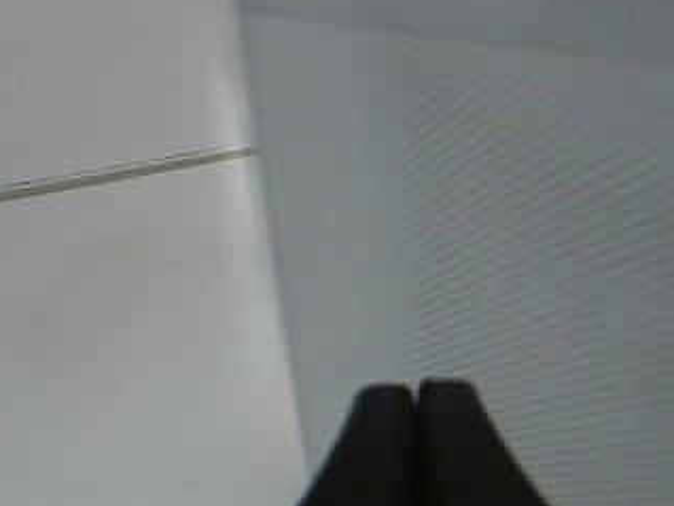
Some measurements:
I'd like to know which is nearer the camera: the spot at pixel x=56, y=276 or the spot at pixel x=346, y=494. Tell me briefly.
Going with the spot at pixel x=346, y=494.
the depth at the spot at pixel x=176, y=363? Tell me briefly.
Looks like 42 cm.
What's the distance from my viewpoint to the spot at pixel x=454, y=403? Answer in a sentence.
I'd say 11 cm.
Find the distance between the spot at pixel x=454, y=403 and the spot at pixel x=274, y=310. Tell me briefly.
Just about 33 cm.
